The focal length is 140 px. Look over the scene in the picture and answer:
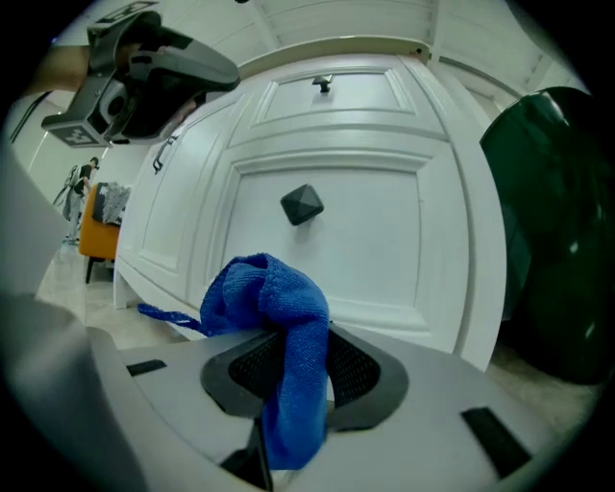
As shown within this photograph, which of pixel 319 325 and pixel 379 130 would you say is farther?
pixel 379 130

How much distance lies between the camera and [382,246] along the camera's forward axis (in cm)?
11.0

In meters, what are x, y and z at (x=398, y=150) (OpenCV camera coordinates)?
(0.088, -0.098, 0.111)

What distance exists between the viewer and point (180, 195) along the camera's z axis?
195 mm

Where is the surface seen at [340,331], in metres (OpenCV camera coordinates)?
(0.021, 0.051, 0.085)

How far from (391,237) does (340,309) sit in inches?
2.84

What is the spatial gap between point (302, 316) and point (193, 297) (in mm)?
157

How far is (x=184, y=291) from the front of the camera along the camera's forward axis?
156mm

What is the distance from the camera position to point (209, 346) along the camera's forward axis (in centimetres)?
5.4

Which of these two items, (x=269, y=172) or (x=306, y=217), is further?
(x=269, y=172)

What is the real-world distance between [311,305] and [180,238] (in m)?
0.22

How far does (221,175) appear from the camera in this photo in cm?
16.3

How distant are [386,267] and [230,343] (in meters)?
0.12

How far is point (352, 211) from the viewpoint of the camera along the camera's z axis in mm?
120

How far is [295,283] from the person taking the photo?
0.08 m

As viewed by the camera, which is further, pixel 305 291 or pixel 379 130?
pixel 379 130

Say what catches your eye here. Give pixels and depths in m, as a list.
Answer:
- blue cloth (280, 318): 0.080 m

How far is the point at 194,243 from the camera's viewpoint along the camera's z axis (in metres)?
0.16
